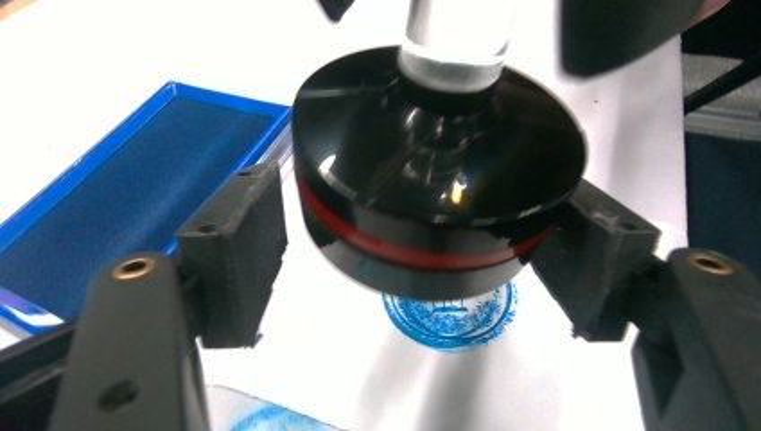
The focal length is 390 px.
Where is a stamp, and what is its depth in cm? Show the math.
Position in the image: (451, 325)
Edges: (394, 326), (514, 314)
Size in pixels = √((514 − 394)² + (326 − 314)²) = 121 px
True size ≈ 4.2 cm
Distance from the camera = focal length × true size ÷ size in pixels = 390 × 4.2 ÷ 121 = 13.5 cm
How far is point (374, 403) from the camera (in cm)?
12.4
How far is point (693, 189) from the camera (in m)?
0.209
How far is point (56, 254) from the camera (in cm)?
15.5
